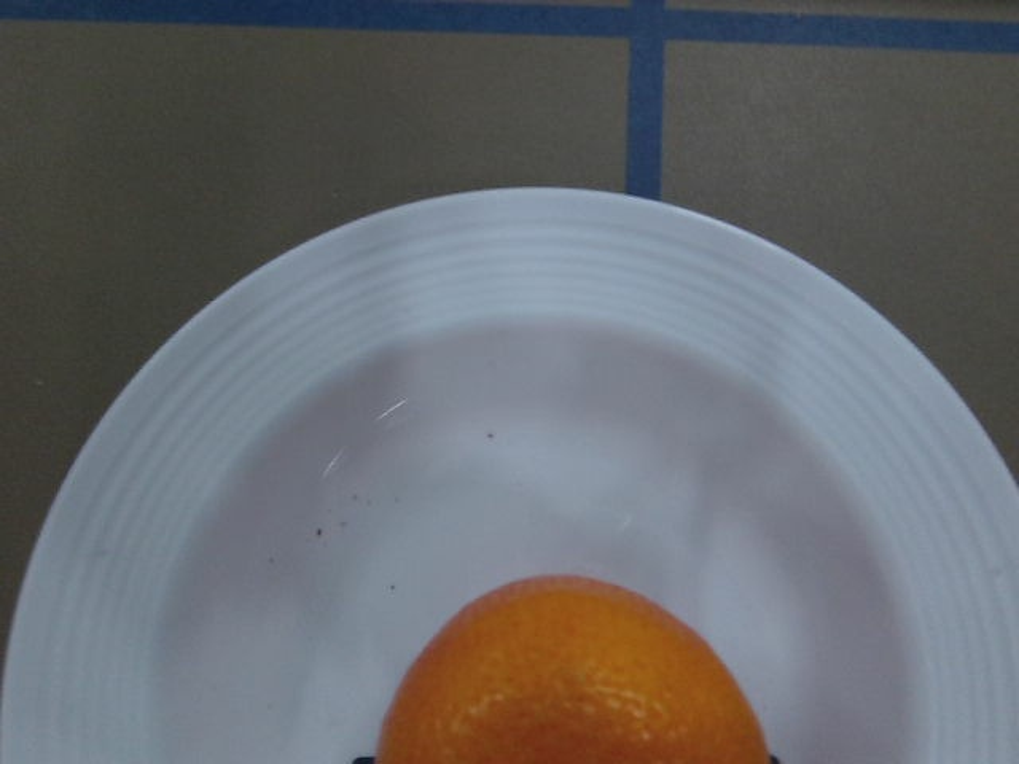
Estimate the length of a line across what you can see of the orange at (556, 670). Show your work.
Actual size ≈ 6.5 cm
Edge pixels: (409, 670), (726, 670)
Size in the image = 726 - 409 = 317 px
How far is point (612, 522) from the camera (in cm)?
18.4
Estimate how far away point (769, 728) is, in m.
0.176
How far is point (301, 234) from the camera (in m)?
0.201
